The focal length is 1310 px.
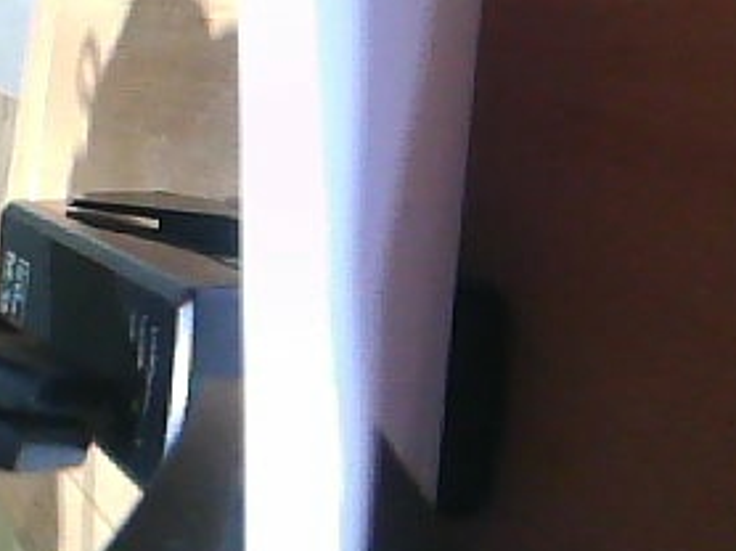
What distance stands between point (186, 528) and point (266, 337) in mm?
15

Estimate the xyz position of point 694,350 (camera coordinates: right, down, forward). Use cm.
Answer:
(4.1, 0.9, 17.2)

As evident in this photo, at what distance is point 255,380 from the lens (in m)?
0.082

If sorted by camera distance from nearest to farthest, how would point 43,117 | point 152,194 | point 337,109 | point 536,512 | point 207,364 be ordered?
point 337,109 < point 207,364 < point 536,512 < point 152,194 < point 43,117

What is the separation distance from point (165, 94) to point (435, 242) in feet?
0.913

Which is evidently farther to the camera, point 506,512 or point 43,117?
point 43,117

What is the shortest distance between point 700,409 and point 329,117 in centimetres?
10.6

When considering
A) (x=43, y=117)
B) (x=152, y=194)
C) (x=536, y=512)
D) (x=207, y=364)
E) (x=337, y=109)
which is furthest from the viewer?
(x=43, y=117)

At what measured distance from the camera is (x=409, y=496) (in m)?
0.089

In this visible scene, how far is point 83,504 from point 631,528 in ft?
0.797

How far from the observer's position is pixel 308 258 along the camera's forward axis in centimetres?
8.0

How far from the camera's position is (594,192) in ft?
0.624

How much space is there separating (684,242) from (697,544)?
0.037 m

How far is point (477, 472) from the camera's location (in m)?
0.209

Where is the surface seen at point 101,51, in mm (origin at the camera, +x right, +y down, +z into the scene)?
(-85, -71, 412)

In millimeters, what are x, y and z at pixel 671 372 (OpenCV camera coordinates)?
(39, 12, 176)

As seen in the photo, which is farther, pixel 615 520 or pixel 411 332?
pixel 615 520

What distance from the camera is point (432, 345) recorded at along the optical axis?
0.098 meters

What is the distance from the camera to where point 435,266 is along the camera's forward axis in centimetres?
9.5

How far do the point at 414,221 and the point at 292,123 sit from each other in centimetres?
1.1

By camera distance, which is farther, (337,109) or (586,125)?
(586,125)

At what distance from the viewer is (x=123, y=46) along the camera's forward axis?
394 millimetres

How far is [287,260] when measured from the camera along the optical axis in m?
0.081
